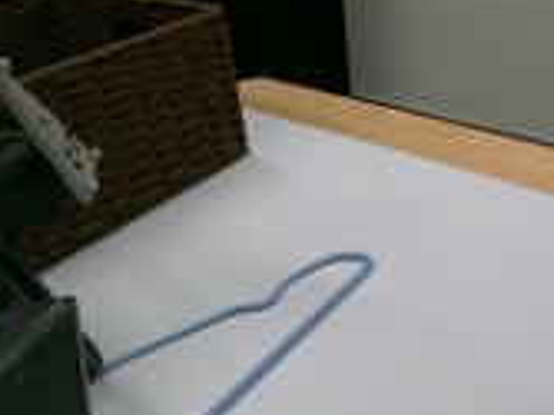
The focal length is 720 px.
<question>Which is more close to camera, the spot at pixel <363, 141> or the spot at pixel <326, 58>?</question>
<answer>Measured from the camera, the closer of the spot at pixel <363, 141> and the spot at pixel <326, 58> is the spot at pixel <363, 141>.</answer>
<question>The spot at pixel <326, 58> is how far from the spot at pixel <28, 327>?</question>
<answer>The spot at pixel <28, 327> and the spot at pixel <326, 58> are 63.9 inches apart.</answer>
<question>Range to the spot at pixel <28, 327>?</question>
<answer>Relative to the camera, the spot at pixel <28, 327> sits at a depth of 3.2 inches.</answer>
<question>So how far away from us is the spot at pixel <273, 8> in this picture?</question>
<answer>Along the camera's viewing axis, the spot at pixel <273, 8> is 63.2 inches out.</answer>
<question>What distance is the spot at pixel <515, 194> from the camera at?</question>
<answer>The camera's distance to the spot at pixel <515, 194> comes out to 19.0 inches.</answer>
<question>Depth of the spot at pixel <426, 217> from the viewer?</question>
<answer>Looking through the camera, the spot at pixel <426, 217> is about 18.8 inches away.</answer>
